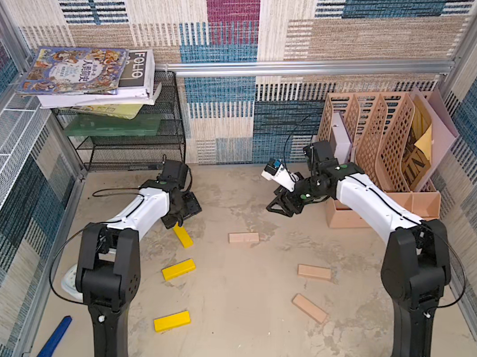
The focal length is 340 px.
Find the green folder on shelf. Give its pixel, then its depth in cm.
(77, 124), 101.4 cm
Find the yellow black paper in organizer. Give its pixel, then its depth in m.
(416, 158), 1.008 m
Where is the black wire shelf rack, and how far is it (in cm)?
(102, 137), 116.2 cm
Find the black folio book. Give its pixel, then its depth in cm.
(137, 86), 81.5 cm
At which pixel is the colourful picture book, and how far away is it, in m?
(58, 70), 0.828 m
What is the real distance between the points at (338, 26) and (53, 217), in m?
1.015
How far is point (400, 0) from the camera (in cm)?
84.1
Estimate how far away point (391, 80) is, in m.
1.019
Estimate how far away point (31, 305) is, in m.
0.966
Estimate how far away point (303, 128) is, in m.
1.162
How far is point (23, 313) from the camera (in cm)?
92.9
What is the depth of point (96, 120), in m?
1.002
